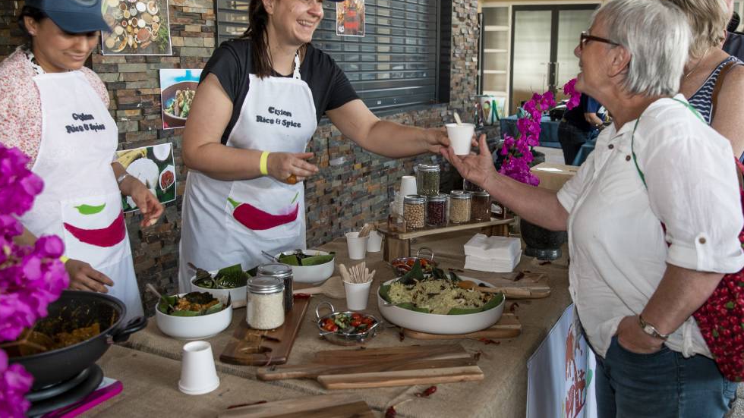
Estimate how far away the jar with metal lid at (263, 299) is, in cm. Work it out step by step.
Endpoints: (265, 276), (265, 330)
Physical span ≈ 14.5 cm
Apparent span = 330 - 276 = 54 px
Focal length ≈ 650 px
Depth = focal length * physical span / apparent span = 650 * 14.5 / 54 = 174.5 cm
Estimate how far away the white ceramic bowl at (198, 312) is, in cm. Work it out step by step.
Endpoints: (154, 315), (232, 315)
Physical span ≈ 20.7 cm
Apparent span = 232 - 154 = 78 px
Depth = focal length * physical span / apparent span = 650 * 20.7 / 78 = 172.5 cm
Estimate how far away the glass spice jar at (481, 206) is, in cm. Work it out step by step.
Endpoints: (481, 190), (481, 221)
Physical span ≈ 12.8 cm
Apparent span = 221 - 190 = 31 px
Depth = focal length * physical span / apparent span = 650 * 12.8 / 31 = 268.4 cm
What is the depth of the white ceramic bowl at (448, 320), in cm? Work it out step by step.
Endpoints: (378, 309), (503, 313)
Physical span ≈ 33.7 cm
Apparent span = sqrt((503 - 378)^2 + (313 - 309)^2) = 125 px
Depth = focal length * physical span / apparent span = 650 * 33.7 / 125 = 175.2 cm
